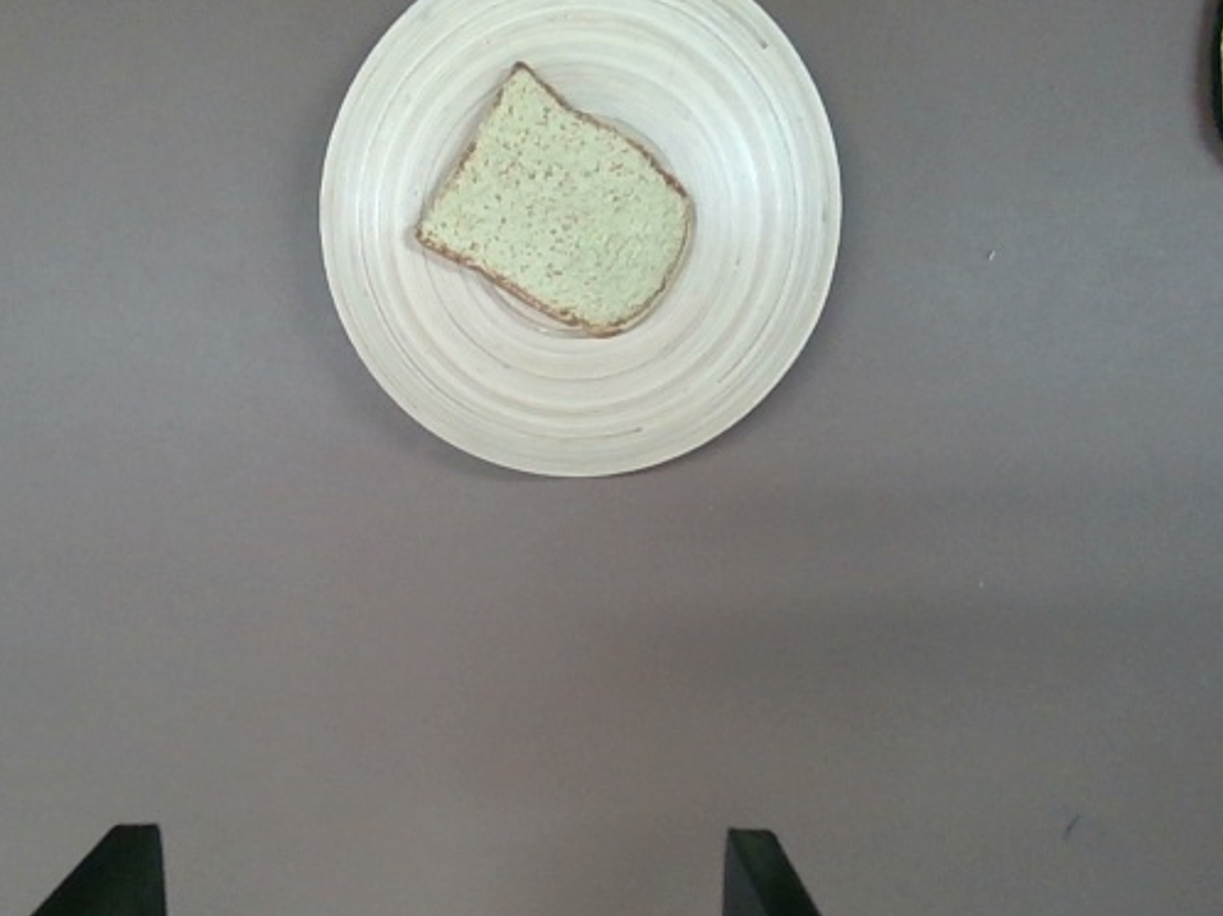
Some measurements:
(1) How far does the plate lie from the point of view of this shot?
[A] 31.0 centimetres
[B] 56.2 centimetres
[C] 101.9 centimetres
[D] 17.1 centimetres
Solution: B
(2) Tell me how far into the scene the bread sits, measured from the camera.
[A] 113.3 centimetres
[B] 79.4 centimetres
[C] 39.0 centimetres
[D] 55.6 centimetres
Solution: D
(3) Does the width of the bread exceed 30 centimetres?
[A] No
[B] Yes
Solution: A
